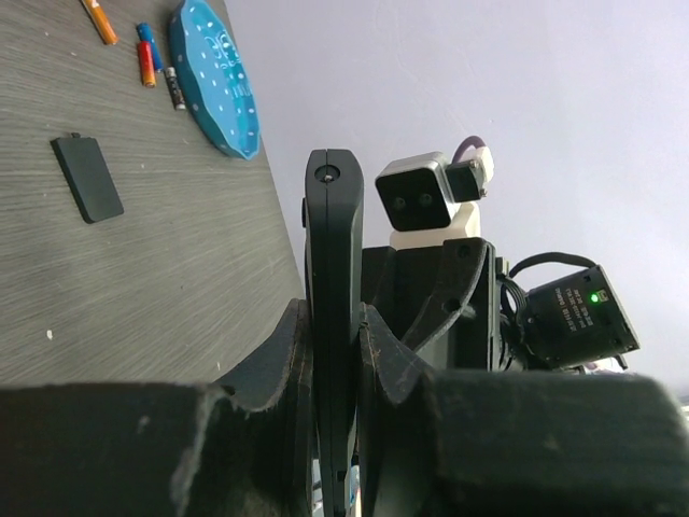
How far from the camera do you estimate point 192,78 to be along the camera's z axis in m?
0.443

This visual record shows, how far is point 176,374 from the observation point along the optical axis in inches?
13.19

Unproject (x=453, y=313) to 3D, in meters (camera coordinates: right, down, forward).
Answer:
(0.050, 0.025, 0.195)

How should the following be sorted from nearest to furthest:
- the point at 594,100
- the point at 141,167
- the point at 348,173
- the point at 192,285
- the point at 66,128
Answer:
the point at 348,173, the point at 66,128, the point at 141,167, the point at 192,285, the point at 594,100

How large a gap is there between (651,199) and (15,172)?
2.775 ft

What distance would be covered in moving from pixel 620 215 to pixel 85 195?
78.0 cm

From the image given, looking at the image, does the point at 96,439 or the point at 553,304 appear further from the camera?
the point at 553,304

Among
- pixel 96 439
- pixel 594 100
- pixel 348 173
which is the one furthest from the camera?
pixel 594 100

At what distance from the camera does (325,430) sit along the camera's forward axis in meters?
0.120

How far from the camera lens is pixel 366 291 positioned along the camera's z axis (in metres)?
0.236

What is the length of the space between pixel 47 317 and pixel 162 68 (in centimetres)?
28.6

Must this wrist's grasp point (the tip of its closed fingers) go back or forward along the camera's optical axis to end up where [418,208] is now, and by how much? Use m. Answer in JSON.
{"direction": "forward", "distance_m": 0.110}

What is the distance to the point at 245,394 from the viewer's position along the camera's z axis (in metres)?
0.071

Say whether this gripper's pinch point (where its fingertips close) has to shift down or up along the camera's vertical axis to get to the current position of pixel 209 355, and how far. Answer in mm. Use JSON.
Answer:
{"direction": "down", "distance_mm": 70}

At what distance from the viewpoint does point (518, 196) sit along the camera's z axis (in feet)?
2.399

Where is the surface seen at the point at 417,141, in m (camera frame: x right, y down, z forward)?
(0.123, -0.206, 0.729)

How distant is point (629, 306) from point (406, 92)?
1.791 ft

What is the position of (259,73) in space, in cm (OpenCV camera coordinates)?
(-14.8, -32.4, 72.8)

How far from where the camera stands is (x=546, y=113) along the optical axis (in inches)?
27.52

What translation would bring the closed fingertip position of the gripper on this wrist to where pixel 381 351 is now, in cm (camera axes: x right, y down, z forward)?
(1.2, 0.3, -5.2)

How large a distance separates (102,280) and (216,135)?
0.848 feet

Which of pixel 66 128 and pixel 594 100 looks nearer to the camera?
pixel 66 128

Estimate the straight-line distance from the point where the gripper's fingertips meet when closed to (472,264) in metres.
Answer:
0.091

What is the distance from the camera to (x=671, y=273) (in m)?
0.725

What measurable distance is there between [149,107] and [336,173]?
0.361 metres

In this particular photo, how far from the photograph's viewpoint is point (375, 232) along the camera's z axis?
759mm

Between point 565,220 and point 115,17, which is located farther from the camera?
point 565,220
